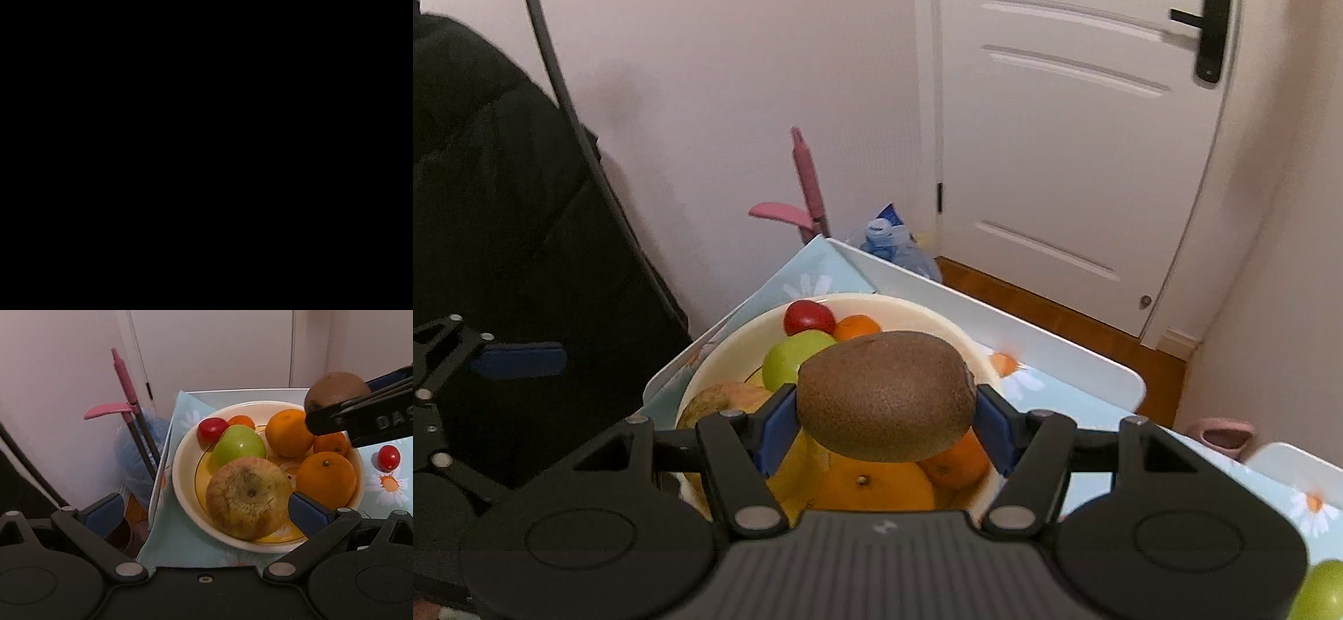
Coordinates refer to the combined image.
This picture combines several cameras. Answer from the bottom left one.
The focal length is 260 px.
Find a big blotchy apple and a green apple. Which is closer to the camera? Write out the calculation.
Big blotchy apple: at (248, 501), depth ≈ 19.6 cm
Green apple: at (239, 444), depth ≈ 25.6 cm
Comparison: 19.6 < 25.6
Answer: big blotchy apple
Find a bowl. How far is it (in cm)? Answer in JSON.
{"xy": [181, 474], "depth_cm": 26.8}
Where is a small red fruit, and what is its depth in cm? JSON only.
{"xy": [388, 458], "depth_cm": 25.5}
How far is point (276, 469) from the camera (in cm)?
21.2
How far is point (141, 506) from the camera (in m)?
1.065
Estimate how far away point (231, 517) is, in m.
0.195
